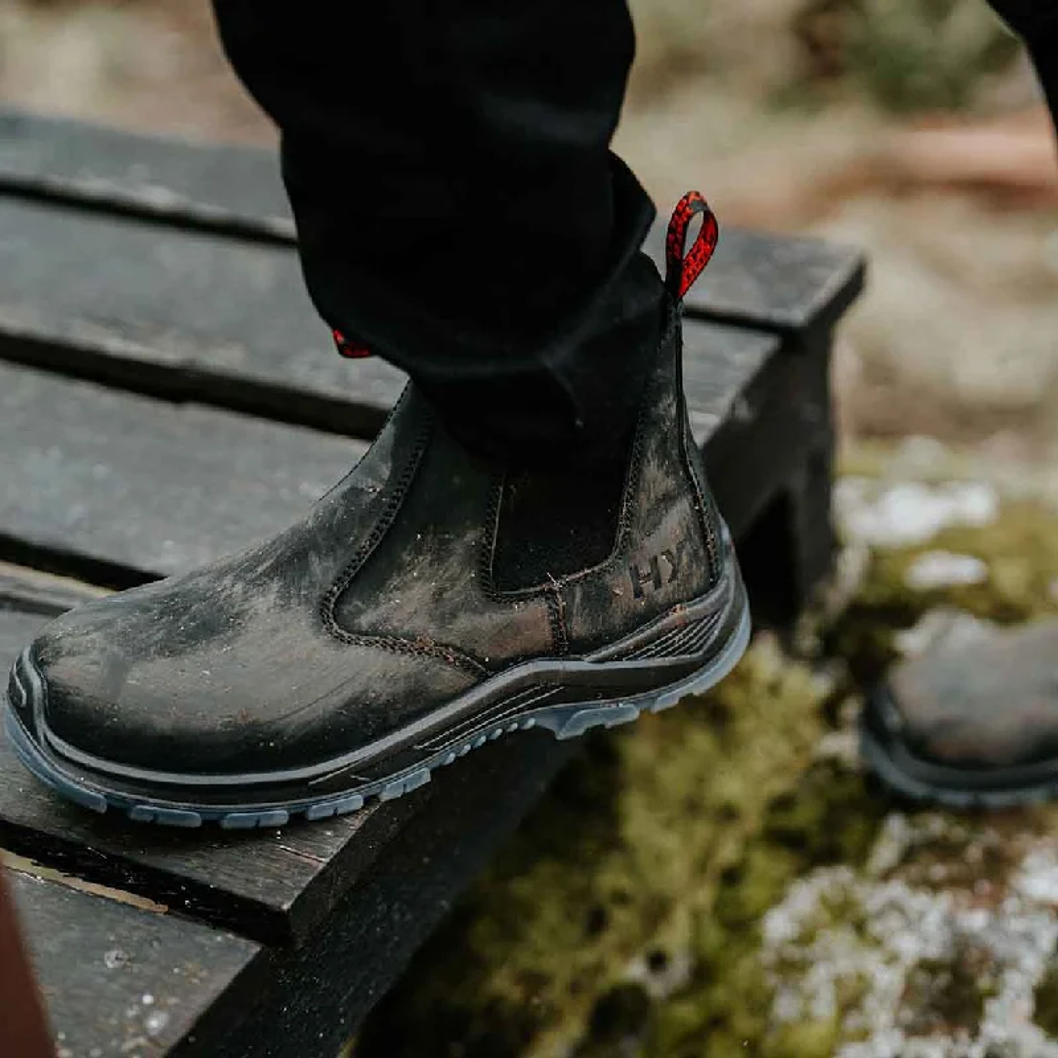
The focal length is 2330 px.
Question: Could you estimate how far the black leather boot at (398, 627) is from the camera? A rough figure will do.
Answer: Depth: 93 cm.

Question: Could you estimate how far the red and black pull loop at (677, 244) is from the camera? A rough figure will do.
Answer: Depth: 93 cm.

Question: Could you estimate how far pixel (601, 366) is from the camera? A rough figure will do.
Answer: Depth: 87 cm.

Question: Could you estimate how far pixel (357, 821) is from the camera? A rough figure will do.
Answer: Depth: 92 cm.

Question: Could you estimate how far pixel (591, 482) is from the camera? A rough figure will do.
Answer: Depth: 94 cm.

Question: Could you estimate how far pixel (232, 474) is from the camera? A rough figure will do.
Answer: Depth: 116 cm.

